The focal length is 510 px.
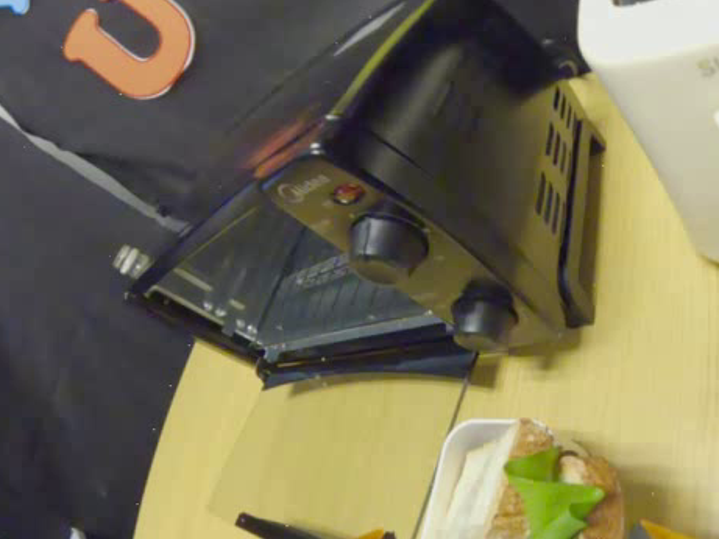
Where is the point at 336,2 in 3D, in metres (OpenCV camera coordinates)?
(-0.056, -0.401, 0.582)

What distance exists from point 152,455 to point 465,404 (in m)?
1.146

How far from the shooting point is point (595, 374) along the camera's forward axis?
25.1 centimetres

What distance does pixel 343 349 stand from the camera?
39.7 centimetres

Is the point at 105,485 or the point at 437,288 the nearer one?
the point at 437,288

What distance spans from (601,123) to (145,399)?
1.248 metres

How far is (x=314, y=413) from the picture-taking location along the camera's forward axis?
1.445 feet

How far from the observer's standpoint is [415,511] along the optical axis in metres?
0.283

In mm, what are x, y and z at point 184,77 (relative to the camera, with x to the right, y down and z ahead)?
(-322, -382, 786)

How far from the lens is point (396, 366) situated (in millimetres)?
346

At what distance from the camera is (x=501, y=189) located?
9.58 inches

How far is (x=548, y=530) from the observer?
0.110m

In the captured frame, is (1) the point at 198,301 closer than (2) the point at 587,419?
No

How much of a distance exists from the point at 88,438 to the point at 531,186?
127.0 cm

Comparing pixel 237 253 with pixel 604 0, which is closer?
pixel 604 0

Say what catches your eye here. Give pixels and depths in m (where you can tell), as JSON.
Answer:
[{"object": "oven", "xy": [439, 159], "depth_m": 0.220}, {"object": "white tray", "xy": [440, 517]}]

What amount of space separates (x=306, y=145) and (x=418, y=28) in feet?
0.362

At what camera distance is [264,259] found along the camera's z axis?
20.45 inches
